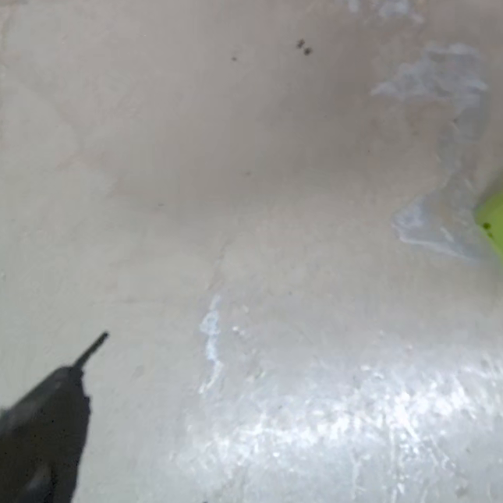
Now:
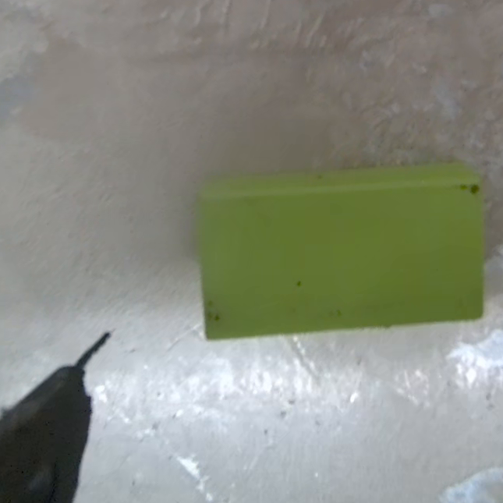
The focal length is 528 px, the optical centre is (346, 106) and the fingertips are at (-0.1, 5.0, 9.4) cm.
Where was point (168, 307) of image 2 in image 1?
[152, 105]
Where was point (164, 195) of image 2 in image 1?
[132, 21]
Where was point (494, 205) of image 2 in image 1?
out of view
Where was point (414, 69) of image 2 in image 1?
out of view
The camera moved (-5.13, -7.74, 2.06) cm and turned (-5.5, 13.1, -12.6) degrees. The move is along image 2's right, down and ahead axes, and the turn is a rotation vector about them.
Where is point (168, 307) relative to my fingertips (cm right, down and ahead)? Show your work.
Same point in image 1: (152, 105)
Lens distortion: small
Without the rotation = (152, 105) rotated by (5.5, -13.1, 12.6) degrees = (10, -11)
Disparity in y = -11 - 307 = -318 px
Pixels from centre = -11 - 106 = -117 px
Depth = (focal length * move down - pixels from centre * move ahead) / disparity = (528 * (-7.74) - (-117) * 2.06) / (-318) = (-4086.72 - (-241.02)) / (-318) = -3845.7 / (-318) = 12.1 cm
Right of the camera ~ -4.1 cm
Down from the camera ~ 4.3 cm
Offset = (right, down, depth) - fingertips = (-4.1, 4.3, 12.1) - (-0.1, 5.0, 9.4) = (-4.0, -0.7, 2.7) cm
Between the fingers? no
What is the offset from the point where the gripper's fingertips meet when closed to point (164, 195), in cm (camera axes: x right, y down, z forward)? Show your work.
Same point in image 1: (132, 21)
Lens distortion: small
Without the rotation = (132, 21) rotated by (5.5, -13.1, 12.6) degrees = (2, -113)
Disparity in y = -113 - 195 = -308 px
Pixels from centre = -113 - 106 = -219 px
Depth = (focal length * move down - pixels from centre * move ahead) / disparity = (528 * (-7.74) - (-219) * 2.06) / (-308) = (-4086.72 - (-451.14)) / (-308) = -3635.58 / (-308) = 11.8 cm
Right of the camera = (x - centre x) * depth / focal length = (164 - 346) * 11.8 / 528 = -4.1 cm
Down from the camera = (y - centre y) * depth / focal length = (195 - 106) * 11.8 / 528 = 2.0 cm
Offset = (right, down, depth) - fingertips = (-4.1, 2.0, 11.8) - (-0.1, 5.0, 9.4) = (-4.0, -3.0, 2.4) cm
Between the fingers? no
